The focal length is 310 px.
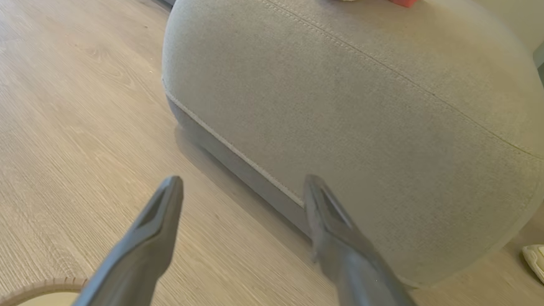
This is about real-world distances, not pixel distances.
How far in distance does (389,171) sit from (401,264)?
0.135m

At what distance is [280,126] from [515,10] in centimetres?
168.2

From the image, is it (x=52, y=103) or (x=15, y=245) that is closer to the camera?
(x=15, y=245)

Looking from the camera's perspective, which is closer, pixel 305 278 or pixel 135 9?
pixel 305 278

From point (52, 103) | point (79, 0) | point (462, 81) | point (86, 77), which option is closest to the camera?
point (462, 81)

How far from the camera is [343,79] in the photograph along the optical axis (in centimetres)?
35.9

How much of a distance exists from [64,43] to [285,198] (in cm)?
69.7

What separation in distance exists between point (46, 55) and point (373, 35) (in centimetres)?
73.1

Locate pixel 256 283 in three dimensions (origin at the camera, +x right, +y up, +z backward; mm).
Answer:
(-26, -202, -472)

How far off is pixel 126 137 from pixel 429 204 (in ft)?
1.740

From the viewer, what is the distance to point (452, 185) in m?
0.336

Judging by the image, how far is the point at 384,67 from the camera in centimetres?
34.3

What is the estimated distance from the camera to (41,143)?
50.9 cm

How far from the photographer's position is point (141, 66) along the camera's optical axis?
0.767m

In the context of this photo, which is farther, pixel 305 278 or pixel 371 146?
pixel 305 278

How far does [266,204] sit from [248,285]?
0.536 feet

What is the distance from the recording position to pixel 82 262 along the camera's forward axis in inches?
15.85

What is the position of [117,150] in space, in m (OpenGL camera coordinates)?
(-0.294, 0.005, -0.556)

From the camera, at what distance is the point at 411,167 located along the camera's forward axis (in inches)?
13.76

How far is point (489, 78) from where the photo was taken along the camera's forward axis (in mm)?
349

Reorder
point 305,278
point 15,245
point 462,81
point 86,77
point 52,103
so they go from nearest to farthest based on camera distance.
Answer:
point 462,81 < point 15,245 < point 305,278 < point 52,103 < point 86,77

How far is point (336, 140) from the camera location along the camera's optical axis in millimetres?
385

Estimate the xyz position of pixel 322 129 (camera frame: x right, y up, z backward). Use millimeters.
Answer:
(62, 30, -390)
